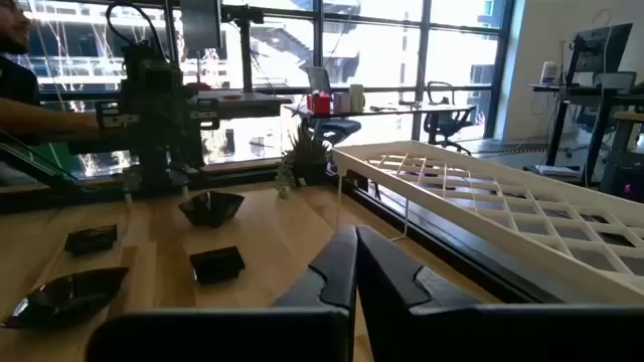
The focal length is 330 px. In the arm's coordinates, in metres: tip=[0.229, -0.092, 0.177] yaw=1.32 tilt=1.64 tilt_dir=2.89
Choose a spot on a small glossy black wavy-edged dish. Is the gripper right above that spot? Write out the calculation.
Small glossy black wavy-edged dish: at (76, 295)
Going straight down, the gripper lands: below the picture
Offset right in the picture ≈ -0.297 m
Offset up in the picture ≈ 0.214 m
Picture right, in the arm's axes = (cos(yaw), sin(yaw)) = (cos(1.32), sin(1.32)) = (0.248, 0.969)
Picture up, in the arm's axes = (-sin(yaw), cos(yaw)) = (-0.969, 0.248)
Move = offset right × picture right + offset up × picture up = -0.297 × (0.248, 0.969) + 0.214 × (-0.969, 0.248) = (-0.281, -0.235) m
Goal = tip + move = (0.229, -0.092) + (-0.281, -0.235) = (-0.052, -0.327) m
Distance to move = √((-0.281)² + (-0.235)²) = 0.366 m
Lined up (within 0.02 m)? 0.366 ≥ 0.02, so no
